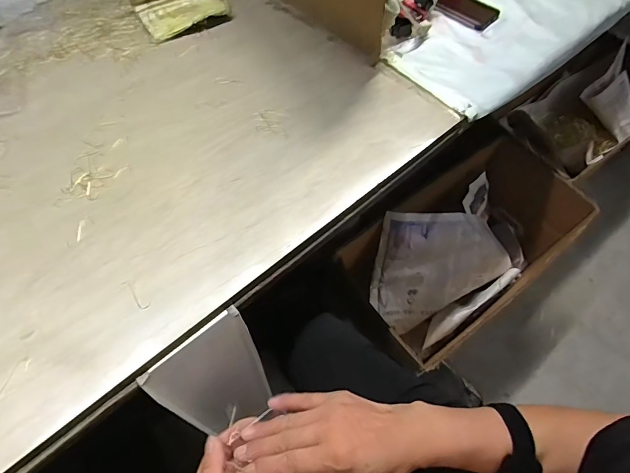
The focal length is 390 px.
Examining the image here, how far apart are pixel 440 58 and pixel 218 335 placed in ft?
1.89

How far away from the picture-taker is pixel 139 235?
1.505ft

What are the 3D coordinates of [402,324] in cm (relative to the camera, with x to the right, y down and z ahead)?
(21.6, 21.8, 96.6)

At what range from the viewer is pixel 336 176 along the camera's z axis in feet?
1.72

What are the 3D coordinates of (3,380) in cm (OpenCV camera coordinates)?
(-30.1, 13.9, 37.6)

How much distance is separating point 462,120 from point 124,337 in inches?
21.18

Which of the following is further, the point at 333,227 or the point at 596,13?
the point at 596,13

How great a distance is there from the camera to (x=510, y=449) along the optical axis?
0.35m

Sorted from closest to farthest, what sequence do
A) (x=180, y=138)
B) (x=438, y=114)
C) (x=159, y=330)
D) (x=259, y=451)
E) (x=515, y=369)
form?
(x=259, y=451)
(x=159, y=330)
(x=180, y=138)
(x=438, y=114)
(x=515, y=369)

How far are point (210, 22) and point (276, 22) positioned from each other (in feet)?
0.38

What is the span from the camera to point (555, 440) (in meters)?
0.34

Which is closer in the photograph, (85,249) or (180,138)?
(85,249)

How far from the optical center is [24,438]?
35.3 cm

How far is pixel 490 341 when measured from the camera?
123.8 centimetres

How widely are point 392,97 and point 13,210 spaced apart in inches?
21.28

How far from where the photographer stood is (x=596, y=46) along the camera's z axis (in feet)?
4.26

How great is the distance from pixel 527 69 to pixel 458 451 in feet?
2.06

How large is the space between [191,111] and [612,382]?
4.506ft

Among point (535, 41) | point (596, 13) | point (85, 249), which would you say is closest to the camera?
point (85, 249)

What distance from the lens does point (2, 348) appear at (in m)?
0.39

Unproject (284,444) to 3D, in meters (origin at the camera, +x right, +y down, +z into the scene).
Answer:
(-0.027, 0.180, 0.339)

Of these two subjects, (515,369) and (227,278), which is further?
(515,369)

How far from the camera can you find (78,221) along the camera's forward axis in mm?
468
